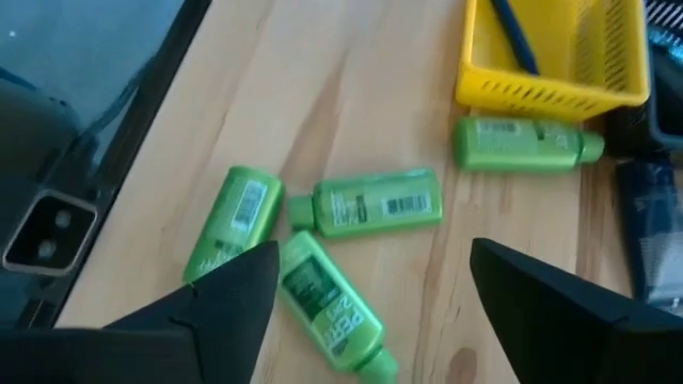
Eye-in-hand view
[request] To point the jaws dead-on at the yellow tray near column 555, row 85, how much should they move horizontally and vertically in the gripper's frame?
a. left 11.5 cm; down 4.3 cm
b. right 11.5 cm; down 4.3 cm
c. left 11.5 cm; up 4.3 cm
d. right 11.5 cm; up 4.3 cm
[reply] d
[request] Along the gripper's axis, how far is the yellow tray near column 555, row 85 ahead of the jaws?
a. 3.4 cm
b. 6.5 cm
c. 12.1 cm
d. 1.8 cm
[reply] c
